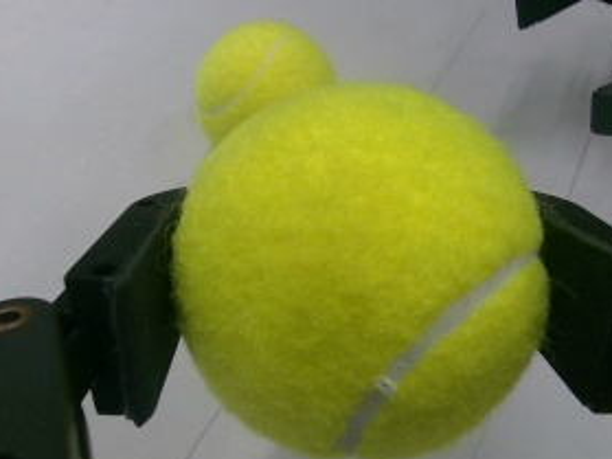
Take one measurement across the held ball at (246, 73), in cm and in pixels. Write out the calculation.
Physical size ≈ 5.6 cm
Edges: (196, 100), (311, 40)
Size in the image = sqrt((311 - 196)^2 + (100 - 40)^2) = 130 px
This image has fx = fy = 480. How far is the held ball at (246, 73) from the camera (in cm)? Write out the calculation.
Depth = focal length * physical size / size in the image = 480 * 5.6 / 130 = 20.7 cm
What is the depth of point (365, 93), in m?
0.08
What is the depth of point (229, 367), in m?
0.08
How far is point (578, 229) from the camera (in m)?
0.09
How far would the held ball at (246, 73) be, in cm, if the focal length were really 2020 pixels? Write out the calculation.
Depth = focal length * physical size / size in the image = 2020 * 5.6 / 130 = 87.0 cm
